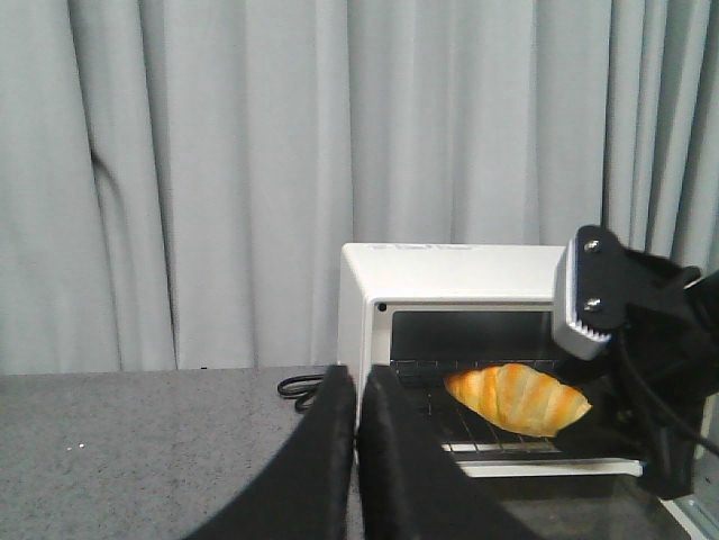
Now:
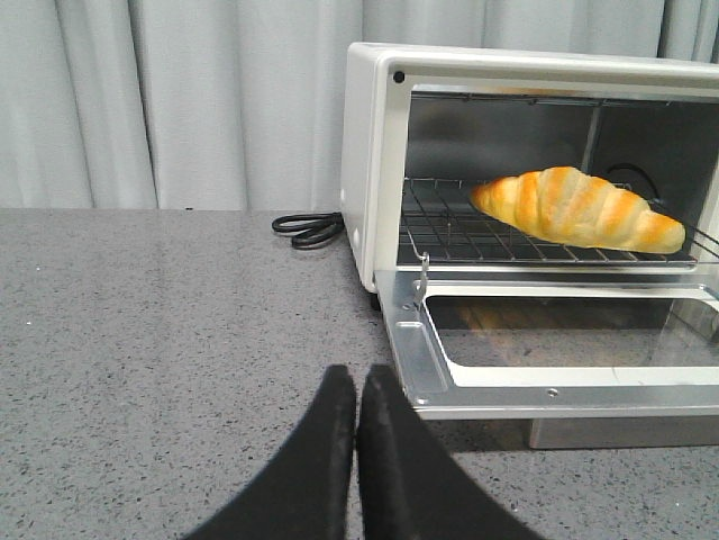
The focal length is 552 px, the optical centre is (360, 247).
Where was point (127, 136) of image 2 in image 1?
[153, 308]
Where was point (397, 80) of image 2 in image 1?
[380, 309]
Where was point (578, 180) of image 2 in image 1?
[527, 380]
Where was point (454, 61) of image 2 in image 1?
[424, 297]
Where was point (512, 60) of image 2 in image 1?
[469, 294]
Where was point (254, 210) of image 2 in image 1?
[261, 367]
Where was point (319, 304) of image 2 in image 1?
hidden
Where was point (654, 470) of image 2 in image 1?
out of view
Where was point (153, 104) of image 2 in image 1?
[177, 281]
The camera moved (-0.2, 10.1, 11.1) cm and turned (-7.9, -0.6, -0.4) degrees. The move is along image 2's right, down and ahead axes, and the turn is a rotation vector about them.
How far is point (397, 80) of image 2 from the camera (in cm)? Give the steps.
Same point in image 1: (380, 309)
Lens distortion: small
Corrected for the turn = (380, 309) rotated by (7.9, 0.6, 0.4) degrees = (385, 233)
Disparity in y = 233 - 80 = 153 px
Pixels from centre = 233 - 247 = -14 px
Depth = (focal length × move down - pixels from centre × move ahead) / disparity = (552 × 10.1 - (-14) × 11.1) / 153 = (5575.2 - (-155.4)) / 153 = 5730.6 / 153 = 37.5 cm
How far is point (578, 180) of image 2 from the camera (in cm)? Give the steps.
Same point in image 1: (527, 380)
Lens distortion: small
Corrected for the turn = (527, 380) rotated by (7.9, 0.6, 0.4) degrees = (529, 303)
Disparity in y = 303 - 180 = 123 px
Pixels from centre = 303 - 247 = 56 px
Depth = (focal length × move down - pixels from centre × move ahead) / disparity = (552 × 10.1 - 56 × 11.1) / 123 = (5575.2 - 621.6) / 123 = 4953.6 / 123 = 40.3 cm
